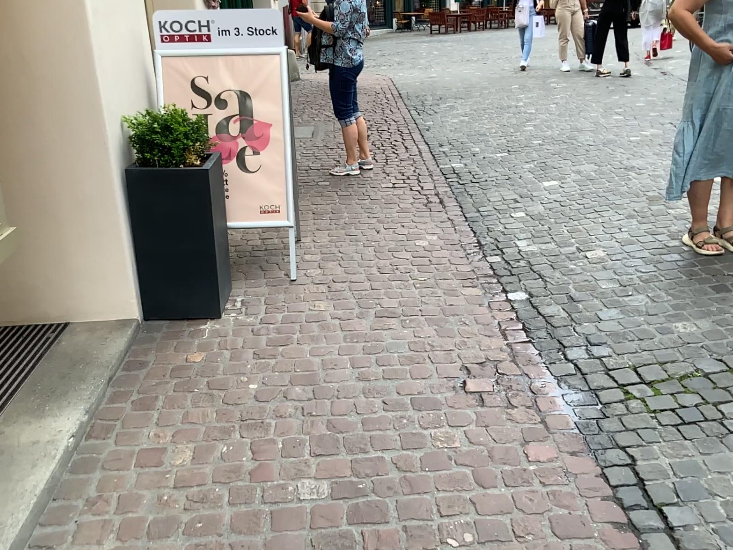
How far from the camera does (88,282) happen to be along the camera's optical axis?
323 centimetres

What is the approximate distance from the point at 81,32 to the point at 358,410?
1796 mm

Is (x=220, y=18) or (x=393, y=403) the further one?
(x=220, y=18)

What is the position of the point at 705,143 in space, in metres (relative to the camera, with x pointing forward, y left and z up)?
(3.56, -1.64, 0.63)

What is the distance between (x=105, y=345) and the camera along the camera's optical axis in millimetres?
3097

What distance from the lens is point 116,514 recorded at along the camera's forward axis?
214cm

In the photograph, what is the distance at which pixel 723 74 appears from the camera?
3.44 metres

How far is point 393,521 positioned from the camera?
209 cm

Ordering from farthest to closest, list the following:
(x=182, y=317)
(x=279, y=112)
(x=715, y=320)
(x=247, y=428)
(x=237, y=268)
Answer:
(x=237, y=268)
(x=279, y=112)
(x=182, y=317)
(x=715, y=320)
(x=247, y=428)

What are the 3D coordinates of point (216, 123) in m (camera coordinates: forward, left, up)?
(3.73, 0.76, 0.77)

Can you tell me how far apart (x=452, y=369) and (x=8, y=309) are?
1941 millimetres

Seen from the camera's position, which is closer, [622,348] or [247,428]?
[247,428]

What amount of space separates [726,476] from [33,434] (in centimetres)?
218

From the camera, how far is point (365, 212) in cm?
490

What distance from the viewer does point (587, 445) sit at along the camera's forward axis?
7.93ft

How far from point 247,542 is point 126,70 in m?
2.20

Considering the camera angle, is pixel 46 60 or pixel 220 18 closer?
pixel 46 60

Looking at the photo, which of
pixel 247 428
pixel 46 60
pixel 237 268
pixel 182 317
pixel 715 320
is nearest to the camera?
pixel 247 428

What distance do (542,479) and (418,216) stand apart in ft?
9.06

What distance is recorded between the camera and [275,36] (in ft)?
12.2

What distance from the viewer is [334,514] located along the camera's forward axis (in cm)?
212

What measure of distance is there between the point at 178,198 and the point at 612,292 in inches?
80.0

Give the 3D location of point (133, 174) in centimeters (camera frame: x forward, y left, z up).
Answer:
(319, 101, 43)
